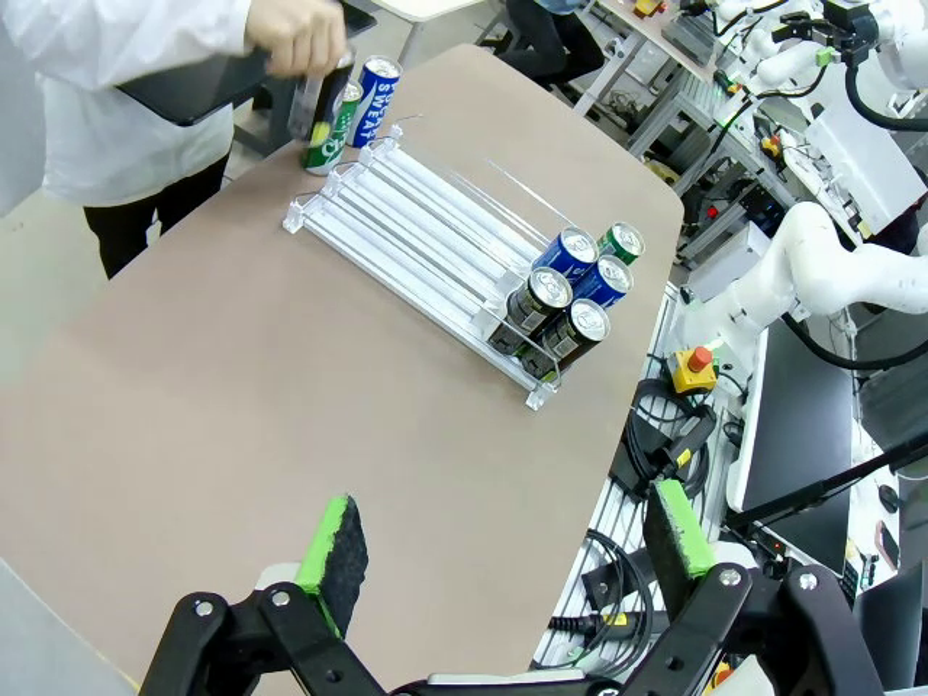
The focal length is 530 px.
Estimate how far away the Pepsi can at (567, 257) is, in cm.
60.1
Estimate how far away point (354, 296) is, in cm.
59.1
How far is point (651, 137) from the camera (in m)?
2.089
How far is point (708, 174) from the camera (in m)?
2.553
